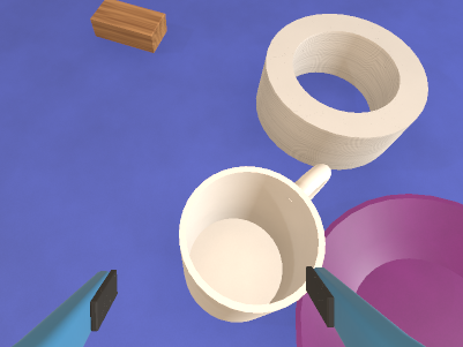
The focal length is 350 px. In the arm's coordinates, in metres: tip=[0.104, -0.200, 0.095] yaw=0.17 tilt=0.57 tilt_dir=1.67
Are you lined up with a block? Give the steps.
Block: pixel (129, 24)
Spot straight below the gripper: (205, 302)
Error right in the picture ≈ -0.063 m
Error up in the picture ≈ 0.219 m
Picture right, in the arm's axes = (cos(yaw), sin(yaw)) = (cos(0.17), sin(0.17)) = (0.986, 0.169)
Picture up, in the arm's axes = (-sin(yaw), cos(yaw)) = (-0.169, 0.986)
Move = error right · picture right + error up · picture up = -0.063 · (0.986, 0.169) + 0.219 · (-0.169, 0.986) = (-0.099, 0.205) m
New position = tip + move = (0.104, -0.200) + (-0.099, 0.205) = (0.005, 0.005) m
Length of the move = √((-0.099)² + 0.205²) = 0.228 m
Lined up (within 0.02 m)? 0.228 ≥ 0.02, so no
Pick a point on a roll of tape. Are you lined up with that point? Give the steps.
Roll of tape: pixel (352, 62)
Spot straight below the gripper: (205, 302)
Error right in the picture ≈ 0.124 m
Error up in the picture ≈ 0.179 m
Picture right, in the arm's axes = (cos(yaw), sin(yaw)) = (cos(0.17), sin(0.17)) = (0.986, 0.169)
Picture up, in the arm's axes = (-sin(yaw), cos(yaw)) = (-0.169, 0.986)
Move = error right · picture right + error up · picture up = 0.124 · (0.986, 0.169) + 0.179 · (-0.169, 0.986) = (0.092, 0.197) m
New position = tip + move = (0.104, -0.200) + (0.092, 0.197) = (0.196, -0.003) m
Length of the move = √(0.092² + 0.197²) = 0.217 m
Lined up (within 0.02 m)? 0.217 ≥ 0.02, so no
